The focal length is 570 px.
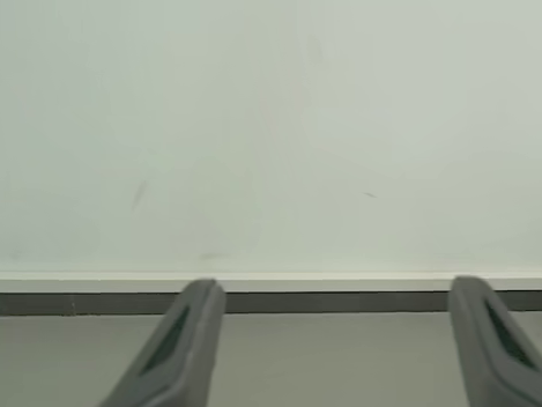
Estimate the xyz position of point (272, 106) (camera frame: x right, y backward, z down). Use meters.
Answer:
(0.003, -0.659, -0.110)

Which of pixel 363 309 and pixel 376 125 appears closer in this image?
pixel 376 125

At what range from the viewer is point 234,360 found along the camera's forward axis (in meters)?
0.737

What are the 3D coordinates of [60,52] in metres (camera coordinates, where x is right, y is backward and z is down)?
(-0.217, -0.624, -0.157)

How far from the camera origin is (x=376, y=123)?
0.672 meters

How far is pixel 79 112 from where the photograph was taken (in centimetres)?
65.8

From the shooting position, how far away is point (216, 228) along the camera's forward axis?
73.9 cm

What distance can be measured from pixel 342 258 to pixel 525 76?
32.3 centimetres

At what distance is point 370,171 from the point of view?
0.704 metres

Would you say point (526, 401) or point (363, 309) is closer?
point (526, 401)

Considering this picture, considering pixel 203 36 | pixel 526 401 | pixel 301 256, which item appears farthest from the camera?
pixel 301 256

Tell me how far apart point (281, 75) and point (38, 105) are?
0.881ft

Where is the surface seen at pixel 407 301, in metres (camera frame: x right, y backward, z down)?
(0.202, -0.811, 0.144)

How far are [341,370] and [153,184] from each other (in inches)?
13.26

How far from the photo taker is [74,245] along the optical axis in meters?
0.747

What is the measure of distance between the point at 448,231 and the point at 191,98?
0.379 meters

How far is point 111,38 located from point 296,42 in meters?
0.193

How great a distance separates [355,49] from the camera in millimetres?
628

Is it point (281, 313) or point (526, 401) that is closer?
point (526, 401)

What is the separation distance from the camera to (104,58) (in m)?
0.628

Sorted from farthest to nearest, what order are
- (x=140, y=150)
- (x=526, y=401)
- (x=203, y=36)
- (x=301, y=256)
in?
(x=301, y=256) > (x=140, y=150) > (x=203, y=36) > (x=526, y=401)

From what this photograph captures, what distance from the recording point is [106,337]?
2.512ft

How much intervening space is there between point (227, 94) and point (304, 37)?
4.16 inches
